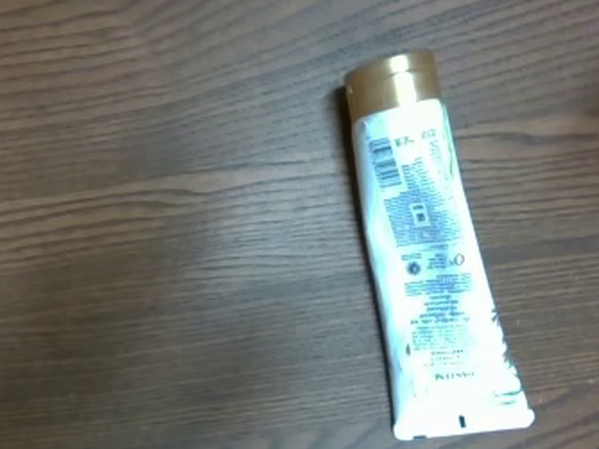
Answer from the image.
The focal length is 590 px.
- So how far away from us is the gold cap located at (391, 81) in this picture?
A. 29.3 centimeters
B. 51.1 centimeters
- A
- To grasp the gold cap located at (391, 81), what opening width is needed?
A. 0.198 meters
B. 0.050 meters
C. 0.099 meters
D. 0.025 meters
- D
